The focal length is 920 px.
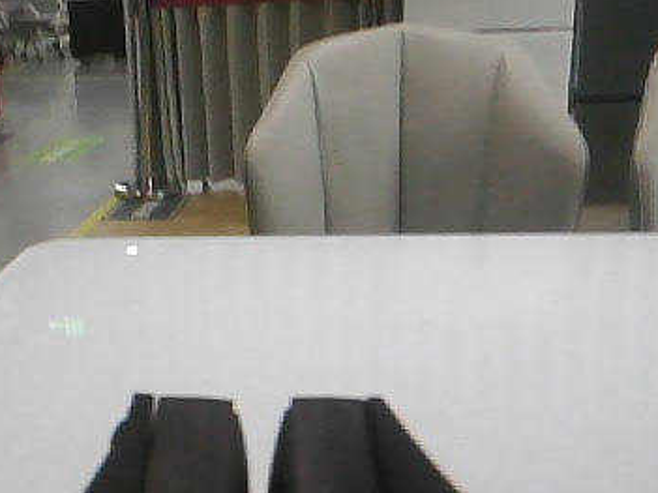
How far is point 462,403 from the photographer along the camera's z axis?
588mm

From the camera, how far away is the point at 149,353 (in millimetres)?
661

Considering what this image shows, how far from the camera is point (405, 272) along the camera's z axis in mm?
823

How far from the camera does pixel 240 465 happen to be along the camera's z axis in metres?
0.100

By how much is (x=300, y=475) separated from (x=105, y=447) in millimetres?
460

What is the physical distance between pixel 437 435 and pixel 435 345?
0.129 metres

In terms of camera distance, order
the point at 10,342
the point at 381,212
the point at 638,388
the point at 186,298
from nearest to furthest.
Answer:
the point at 638,388, the point at 10,342, the point at 186,298, the point at 381,212

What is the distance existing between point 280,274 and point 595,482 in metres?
0.381

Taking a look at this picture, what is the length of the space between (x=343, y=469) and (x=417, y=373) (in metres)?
0.537

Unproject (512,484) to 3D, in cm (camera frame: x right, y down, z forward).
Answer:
(9.7, 12.7, 50.0)

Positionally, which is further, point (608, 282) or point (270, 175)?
point (270, 175)

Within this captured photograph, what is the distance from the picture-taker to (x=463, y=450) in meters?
0.533

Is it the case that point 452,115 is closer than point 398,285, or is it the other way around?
point 398,285

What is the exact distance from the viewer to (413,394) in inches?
23.63

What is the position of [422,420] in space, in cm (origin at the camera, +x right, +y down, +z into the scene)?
(5.7, 10.6, 56.8)

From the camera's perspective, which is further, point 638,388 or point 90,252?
point 90,252

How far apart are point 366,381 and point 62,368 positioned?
0.211 m

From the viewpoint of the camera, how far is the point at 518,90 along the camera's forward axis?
1.286 metres

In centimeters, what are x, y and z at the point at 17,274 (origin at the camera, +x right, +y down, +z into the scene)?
(-28.0, 2.5, 81.1)

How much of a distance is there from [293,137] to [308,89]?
80 millimetres

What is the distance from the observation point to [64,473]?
19.71 inches

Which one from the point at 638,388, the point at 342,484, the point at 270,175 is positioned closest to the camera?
the point at 342,484

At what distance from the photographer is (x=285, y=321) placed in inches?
28.34
